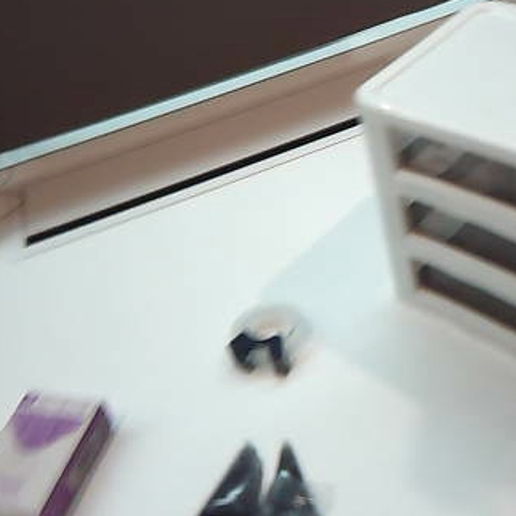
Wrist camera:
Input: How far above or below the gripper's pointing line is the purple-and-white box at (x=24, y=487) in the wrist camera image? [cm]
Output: 25.3 down
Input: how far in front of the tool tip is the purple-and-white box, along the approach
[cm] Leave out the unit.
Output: 19.9
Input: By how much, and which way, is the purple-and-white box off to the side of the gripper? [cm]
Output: 16.1 left
